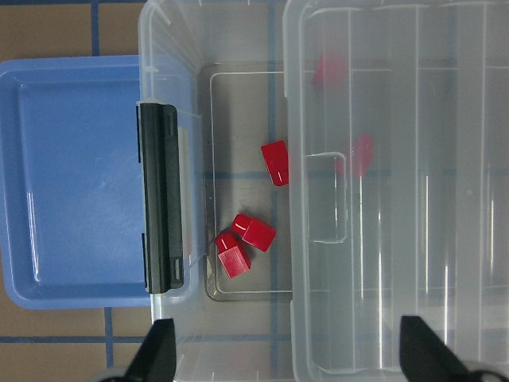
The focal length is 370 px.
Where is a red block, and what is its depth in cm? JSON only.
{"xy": [257, 234], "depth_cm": 48.3}
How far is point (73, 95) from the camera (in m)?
0.51
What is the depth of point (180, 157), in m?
0.36
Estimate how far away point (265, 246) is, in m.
0.48
